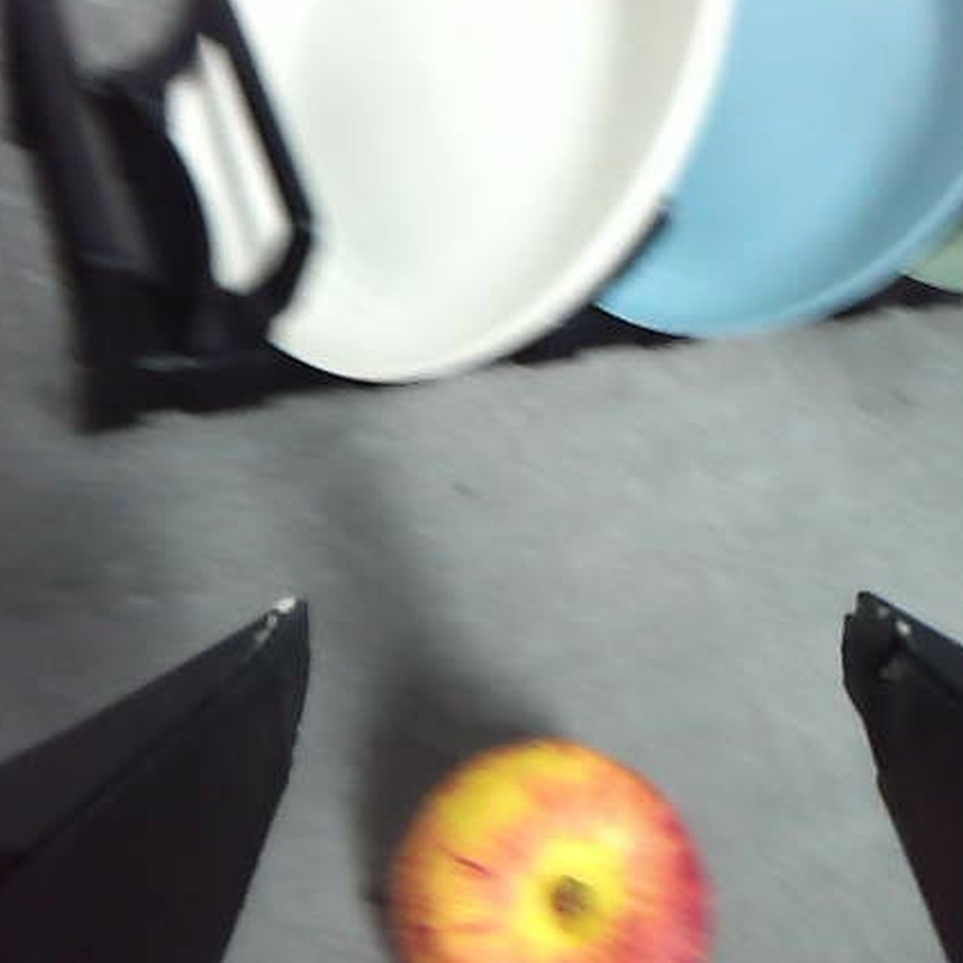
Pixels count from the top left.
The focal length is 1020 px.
[INFO] the red apple depth along approach from fingertips: 0.07 m.
[INFO] distance camera to the blue plate seen at (x=857, y=132): 0.35 m.
[INFO] fingertip advance needed to reach the white plate seen at (x=498, y=107): 0.21 m.
[INFO] the black plate rack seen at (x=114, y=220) along-axis offset from the jaw tips: 0.14 m.
[INFO] fingertip centering move for the black plate rack: Left by 0.11 m and up by 0.03 m.
[INFO] EE-frame vertical error the blue plate seen at (x=857, y=132): Up by 0.04 m.
[INFO] offset from gripper axis to the white plate seen at (x=498, y=107): Left by 0.02 m and up by 0.05 m.
